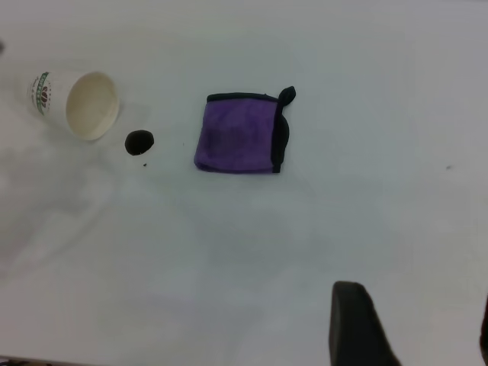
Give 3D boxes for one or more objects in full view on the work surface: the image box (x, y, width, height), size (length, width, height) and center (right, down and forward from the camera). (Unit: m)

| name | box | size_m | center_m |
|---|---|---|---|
| white paper cup | [27, 72, 93, 68] | [0.091, 0.066, 0.088] | [-0.216, -0.108, 0.598] |

